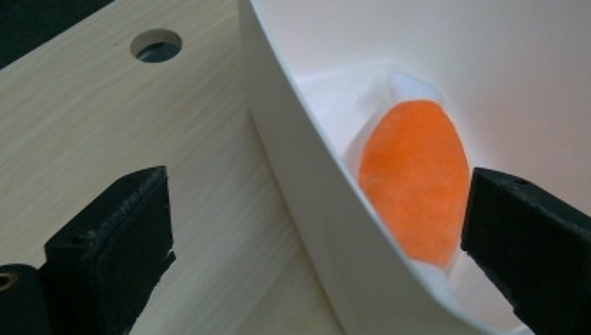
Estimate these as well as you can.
The distance between the lens and pixel x=438, y=259 is 251 millimeters.
In this image, the depth of the table at pixel x=27, y=129 is roughly 300 millimeters.
In the real scene, the orange pouch at pixel x=415, y=177 and pixel x=574, y=321 are separated by 202 millimeters, point to point.
The orange pouch at pixel x=415, y=177 sits 268 millimeters from the camera.
The distance from the camera to pixel x=574, y=321 is 70 millimeters.
Pixel x=441, y=309 has a depth from the camera of 110 millimeters.
Between pixel x=574, y=192 and pixel x=117, y=327, the one that comes first in depth is pixel x=117, y=327.
Measured from the camera, pixel x=260, y=239 is 270 millimeters away.
